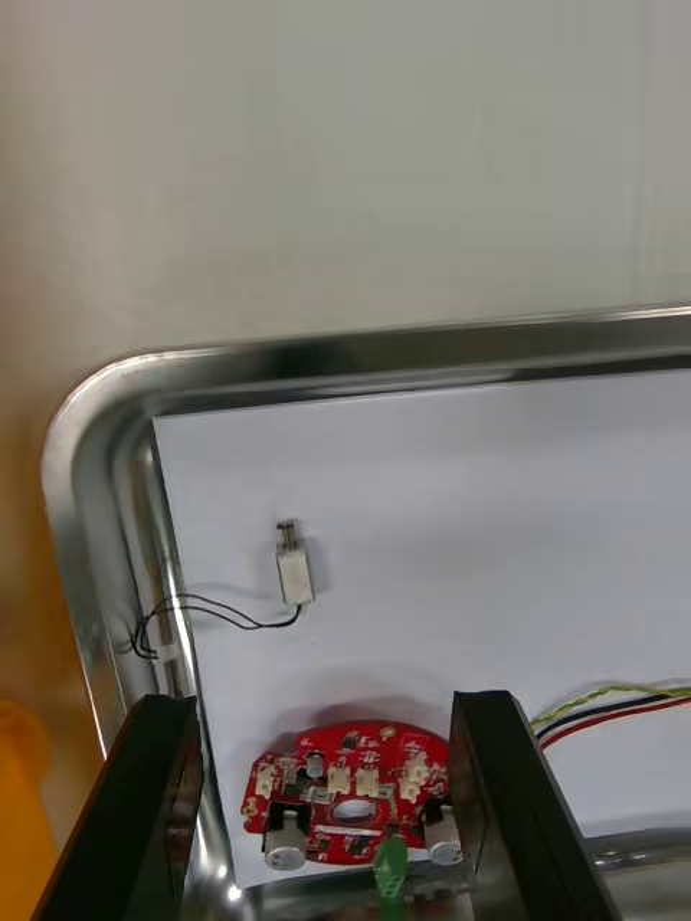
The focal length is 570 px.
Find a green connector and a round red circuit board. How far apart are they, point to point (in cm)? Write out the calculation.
Green connector: pixel (392, 861), depth: about 23.0 cm
Round red circuit board: pixel (367, 785), depth: about 21.6 cm
Difference across the image: about 4.2 cm
Depth difference = 23.0 - 21.6 = 1.4 cm
Straight-line distance = sqrt(difference across the image^2 + depth difference^2) = sqrt(4.2^2 + 1.4^2) = 4.4 cm
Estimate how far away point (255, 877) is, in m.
0.241
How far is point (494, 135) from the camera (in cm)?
17.4
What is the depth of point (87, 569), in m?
0.169
